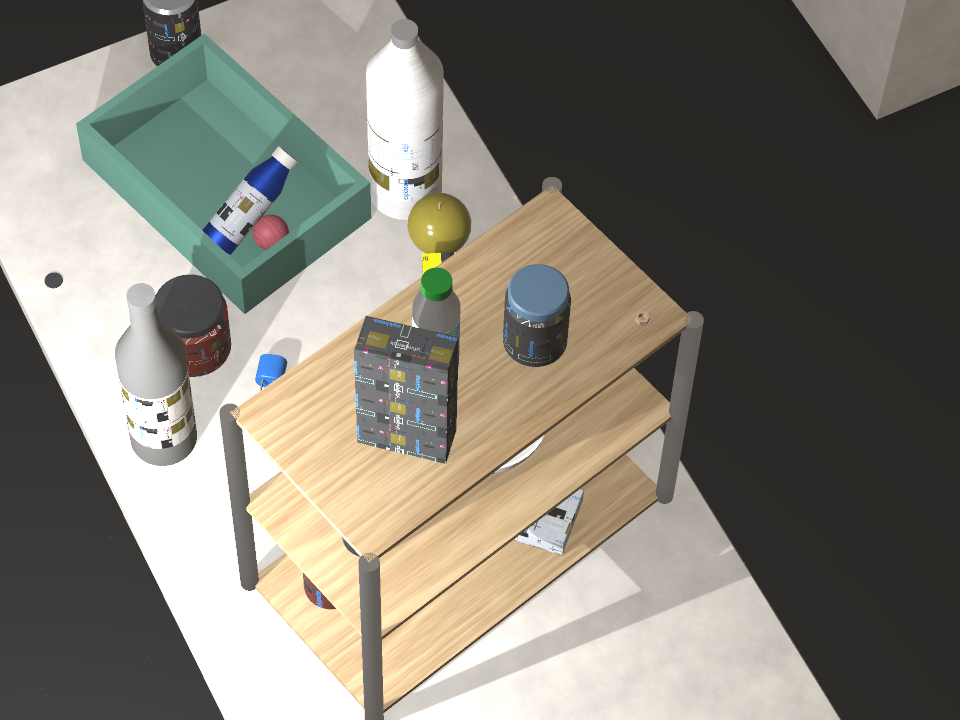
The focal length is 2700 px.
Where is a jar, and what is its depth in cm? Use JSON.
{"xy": [197, 320], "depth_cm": 304.0}
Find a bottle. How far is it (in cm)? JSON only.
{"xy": [404, 122], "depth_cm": 306.6}
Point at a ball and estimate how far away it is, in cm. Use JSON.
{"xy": [269, 231], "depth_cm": 317.1}
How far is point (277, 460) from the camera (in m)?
2.632
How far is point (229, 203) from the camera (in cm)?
316.1
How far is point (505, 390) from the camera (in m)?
2.678
